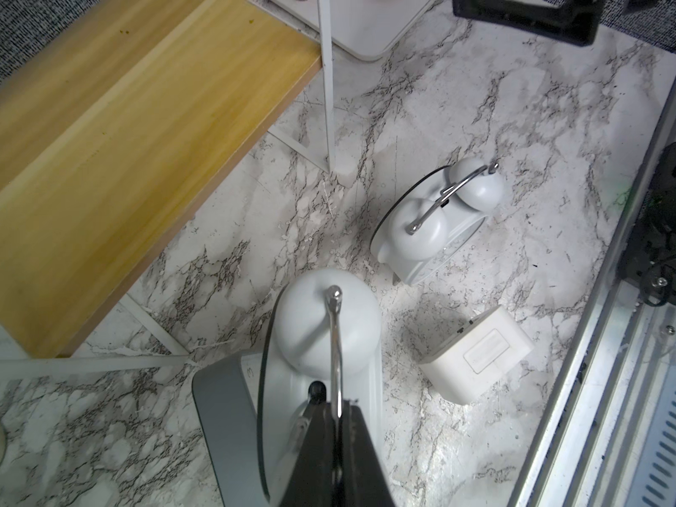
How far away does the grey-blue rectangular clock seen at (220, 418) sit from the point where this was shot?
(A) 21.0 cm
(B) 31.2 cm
A

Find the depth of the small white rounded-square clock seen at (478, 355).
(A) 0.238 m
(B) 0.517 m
A

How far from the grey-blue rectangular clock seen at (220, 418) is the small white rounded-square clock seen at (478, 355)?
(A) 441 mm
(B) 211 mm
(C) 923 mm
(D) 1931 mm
B

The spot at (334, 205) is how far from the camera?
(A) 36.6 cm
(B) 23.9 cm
A

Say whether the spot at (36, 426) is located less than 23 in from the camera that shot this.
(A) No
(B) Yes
B

